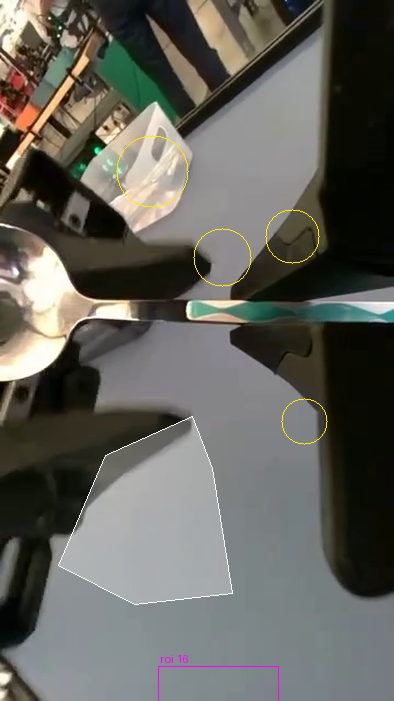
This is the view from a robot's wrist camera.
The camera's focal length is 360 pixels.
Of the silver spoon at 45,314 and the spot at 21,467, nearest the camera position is the spot at 21,467.
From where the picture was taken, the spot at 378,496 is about 3.7 centimeters away.
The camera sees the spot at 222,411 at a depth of 29.5 centimeters.
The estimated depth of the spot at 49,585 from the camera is 36.4 centimeters.
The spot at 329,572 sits 19.5 centimeters from the camera.
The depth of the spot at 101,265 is 11.7 centimeters.
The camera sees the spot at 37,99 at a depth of 300.5 centimeters.
